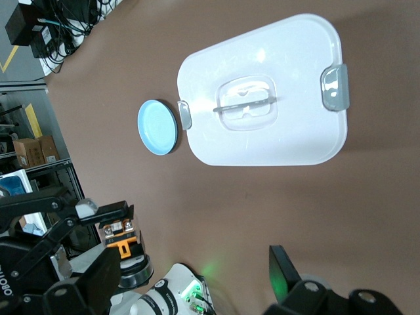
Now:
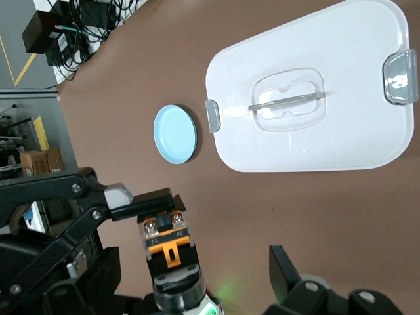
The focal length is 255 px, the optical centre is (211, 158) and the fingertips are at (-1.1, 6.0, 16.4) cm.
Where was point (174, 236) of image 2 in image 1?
[125, 237]
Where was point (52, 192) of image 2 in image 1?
[37, 208]
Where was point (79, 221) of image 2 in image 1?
[57, 227]
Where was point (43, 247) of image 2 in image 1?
[33, 245]
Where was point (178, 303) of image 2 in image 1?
[132, 282]
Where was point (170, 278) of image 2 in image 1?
[123, 265]
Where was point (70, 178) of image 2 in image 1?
[50, 198]
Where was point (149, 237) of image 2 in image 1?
[107, 238]
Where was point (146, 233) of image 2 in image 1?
[105, 235]
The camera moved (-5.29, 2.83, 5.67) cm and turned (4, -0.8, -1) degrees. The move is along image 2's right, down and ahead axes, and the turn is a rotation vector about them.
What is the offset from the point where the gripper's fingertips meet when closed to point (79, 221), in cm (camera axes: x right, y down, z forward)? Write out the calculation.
Same point in image 1: (57, 227)
Lens distortion: too large to triangulate
Estimated depth ≈ 15.0 cm
Right of the camera = (x − centre x) × depth / focal length = (79 − 211) × 15.0 / 255 = -7.8 cm
Down from the camera = (y − centre y) × depth / focal length = (221 − 158) × 15.0 / 255 = 3.7 cm
Offset = (right, down, depth) − fingertips = (-7.8, 3.7, 15.0) − (-1.1, 6.0, 16.4) = (-6.7, -2.3, -1.4) cm
Between the fingers? no
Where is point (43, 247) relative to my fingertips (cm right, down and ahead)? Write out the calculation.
Same point in image 1: (33, 245)
Lens distortion: too large to triangulate
Estimated depth ≈ 14.8 cm
Right of the camera ≈ -9.9 cm
Down from the camera ≈ 5.2 cm
Offset = (right, down, depth) − fingertips = (-9.9, 5.2, 14.8) − (-1.1, 6.0, 16.4) = (-8.8, -0.8, -1.6) cm
Between the fingers? no
